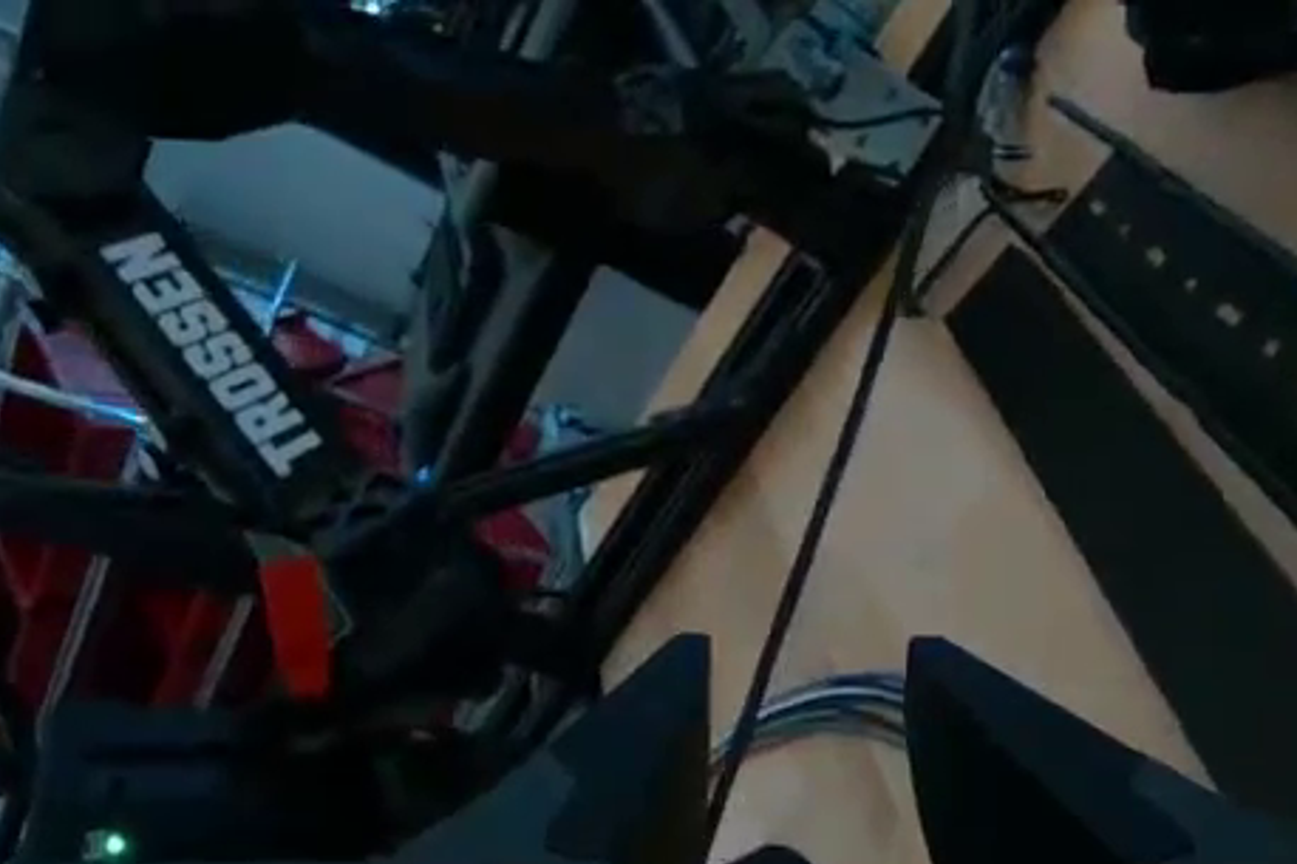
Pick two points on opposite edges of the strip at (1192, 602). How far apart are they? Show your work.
True size ≈ 5.2 cm
Edge pixels: (1136, 647), (1261, 549)
Size in pixels = √((1261 - 1136)² + (647 - 549)²) = 159 px
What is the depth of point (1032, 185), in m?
0.437
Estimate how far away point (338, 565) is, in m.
0.301
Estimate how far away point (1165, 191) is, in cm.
37.1
